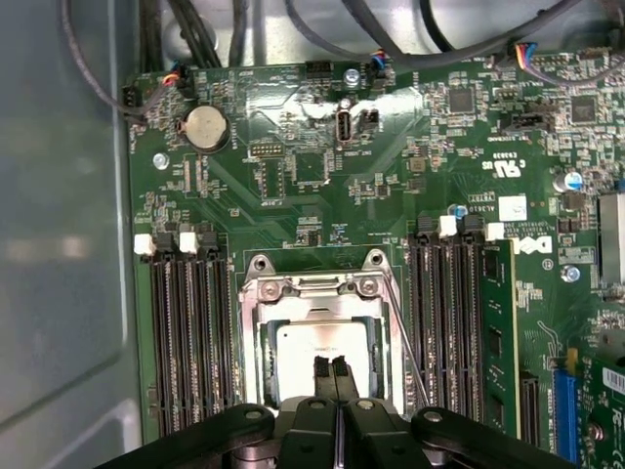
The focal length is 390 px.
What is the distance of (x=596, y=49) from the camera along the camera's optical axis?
18.5 centimetres

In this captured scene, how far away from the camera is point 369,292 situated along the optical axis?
0.183 meters

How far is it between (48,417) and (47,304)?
39 mm

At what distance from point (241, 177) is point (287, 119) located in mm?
36

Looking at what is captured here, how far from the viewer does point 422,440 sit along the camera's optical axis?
100 millimetres

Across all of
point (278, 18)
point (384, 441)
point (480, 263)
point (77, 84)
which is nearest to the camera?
point (384, 441)

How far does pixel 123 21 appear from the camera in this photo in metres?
0.190

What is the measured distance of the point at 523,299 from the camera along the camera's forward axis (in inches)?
7.40

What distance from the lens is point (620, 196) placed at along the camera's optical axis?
0.178 meters

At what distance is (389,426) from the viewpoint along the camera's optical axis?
102 millimetres

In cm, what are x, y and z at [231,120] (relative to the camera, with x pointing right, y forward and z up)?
(-3.9, 19.0, 6.0)

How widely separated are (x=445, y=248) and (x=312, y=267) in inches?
2.53

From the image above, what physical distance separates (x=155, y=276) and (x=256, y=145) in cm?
8.0

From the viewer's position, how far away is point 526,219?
0.187 meters

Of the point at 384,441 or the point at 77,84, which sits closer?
the point at 384,441

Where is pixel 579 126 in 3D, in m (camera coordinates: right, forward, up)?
(0.131, 0.186, 0.056)

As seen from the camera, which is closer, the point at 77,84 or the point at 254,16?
the point at 77,84

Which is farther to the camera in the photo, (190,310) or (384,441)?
(190,310)

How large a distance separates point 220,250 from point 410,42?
145 mm

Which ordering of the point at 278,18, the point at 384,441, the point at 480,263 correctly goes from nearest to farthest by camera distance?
the point at 384,441, the point at 480,263, the point at 278,18

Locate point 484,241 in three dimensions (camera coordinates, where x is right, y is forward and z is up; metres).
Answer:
(0.080, 0.176, 0.000)

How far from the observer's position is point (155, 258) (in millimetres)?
181
